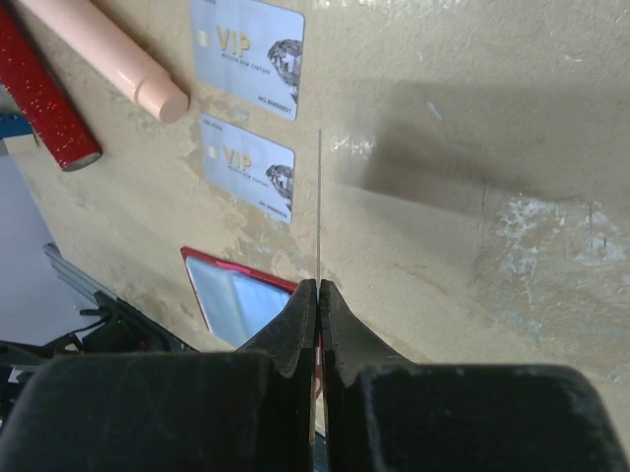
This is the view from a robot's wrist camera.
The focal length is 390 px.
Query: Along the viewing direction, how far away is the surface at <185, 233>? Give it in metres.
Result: 0.357 m
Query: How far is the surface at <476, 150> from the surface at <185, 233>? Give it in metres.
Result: 0.275 m
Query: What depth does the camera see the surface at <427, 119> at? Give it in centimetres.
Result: 16.9 cm
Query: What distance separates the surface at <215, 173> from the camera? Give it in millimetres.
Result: 285 mm
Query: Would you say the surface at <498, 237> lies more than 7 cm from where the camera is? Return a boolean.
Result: true
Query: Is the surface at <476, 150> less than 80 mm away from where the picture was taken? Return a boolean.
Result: false
